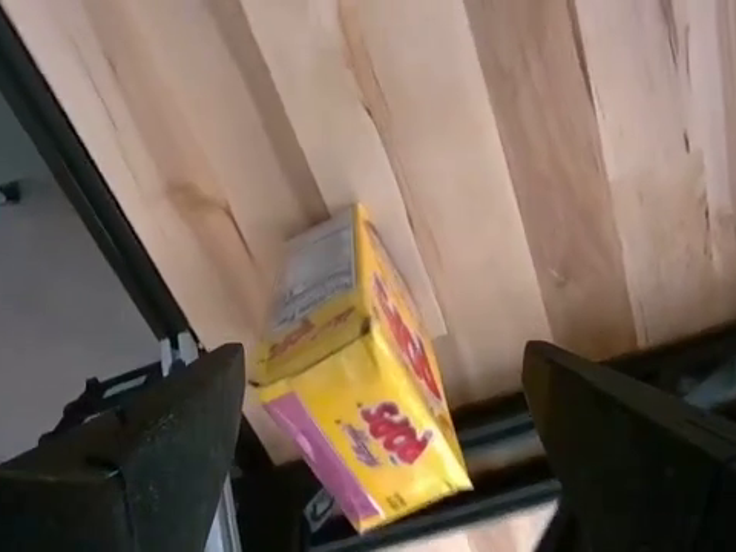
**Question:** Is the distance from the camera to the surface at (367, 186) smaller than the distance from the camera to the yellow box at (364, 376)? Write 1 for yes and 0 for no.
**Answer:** 0

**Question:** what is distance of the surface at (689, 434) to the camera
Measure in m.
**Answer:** 0.07 meters

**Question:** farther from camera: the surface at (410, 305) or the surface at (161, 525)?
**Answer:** The surface at (410, 305)

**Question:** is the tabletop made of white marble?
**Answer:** No, it's wood planks.

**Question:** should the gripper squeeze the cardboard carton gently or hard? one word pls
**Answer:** Gently

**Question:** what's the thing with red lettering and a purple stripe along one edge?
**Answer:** It's a small cardboard box, probably some kind of packaged food.

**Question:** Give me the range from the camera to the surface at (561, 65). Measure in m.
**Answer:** 0.22 meters

